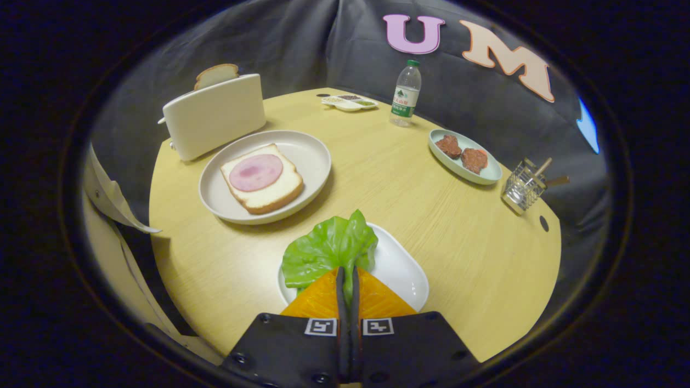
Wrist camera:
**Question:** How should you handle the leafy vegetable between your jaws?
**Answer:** Grip gently to avoid tearing it.

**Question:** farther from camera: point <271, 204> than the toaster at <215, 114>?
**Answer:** No

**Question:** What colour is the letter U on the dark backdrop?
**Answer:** The letter U is pinkish purple.

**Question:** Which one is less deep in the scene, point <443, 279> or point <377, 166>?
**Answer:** point <443, 279>

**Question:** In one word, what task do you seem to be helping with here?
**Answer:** Cooking

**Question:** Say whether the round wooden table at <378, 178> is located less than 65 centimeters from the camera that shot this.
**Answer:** Yes

